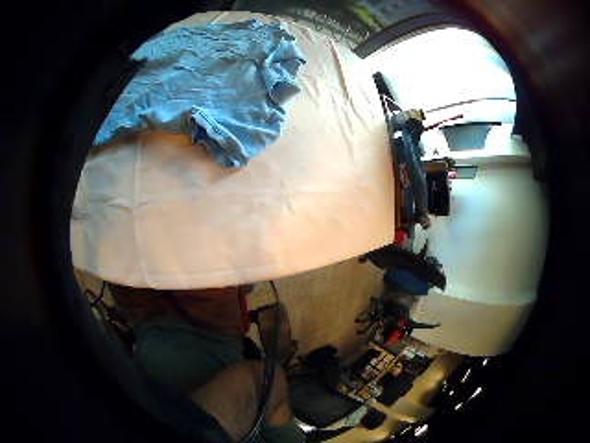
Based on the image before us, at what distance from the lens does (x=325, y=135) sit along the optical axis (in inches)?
10.50

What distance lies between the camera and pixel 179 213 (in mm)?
146

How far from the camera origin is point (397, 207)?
1.314 ft

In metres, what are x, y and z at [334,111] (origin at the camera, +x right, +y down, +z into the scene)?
(0.084, -0.207, 0.286)

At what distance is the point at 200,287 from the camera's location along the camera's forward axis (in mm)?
152

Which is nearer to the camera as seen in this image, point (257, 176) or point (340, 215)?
point (257, 176)

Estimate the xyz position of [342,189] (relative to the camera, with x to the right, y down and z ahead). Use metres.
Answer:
(0.089, -0.026, 0.280)

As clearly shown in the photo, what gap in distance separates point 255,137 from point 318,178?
0.126 metres

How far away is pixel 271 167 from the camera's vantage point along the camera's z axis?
21.1cm

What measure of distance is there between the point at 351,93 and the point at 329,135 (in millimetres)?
204

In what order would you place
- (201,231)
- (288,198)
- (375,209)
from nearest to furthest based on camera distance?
(201,231), (288,198), (375,209)

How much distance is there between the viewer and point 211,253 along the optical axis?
16.3cm

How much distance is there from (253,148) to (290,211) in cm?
11.0

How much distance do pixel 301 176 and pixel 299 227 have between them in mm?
86

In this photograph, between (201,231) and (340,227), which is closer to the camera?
(201,231)

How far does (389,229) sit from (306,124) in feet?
1.219

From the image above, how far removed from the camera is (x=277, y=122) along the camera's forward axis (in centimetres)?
20.9

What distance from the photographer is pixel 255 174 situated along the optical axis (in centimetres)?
19.8

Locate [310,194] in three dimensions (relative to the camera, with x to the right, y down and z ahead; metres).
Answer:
(0.022, -0.012, 0.243)

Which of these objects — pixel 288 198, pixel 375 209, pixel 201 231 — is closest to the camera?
pixel 201 231

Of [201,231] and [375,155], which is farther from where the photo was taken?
[375,155]

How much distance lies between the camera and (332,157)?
0.272 metres

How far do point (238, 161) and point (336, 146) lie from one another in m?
0.198
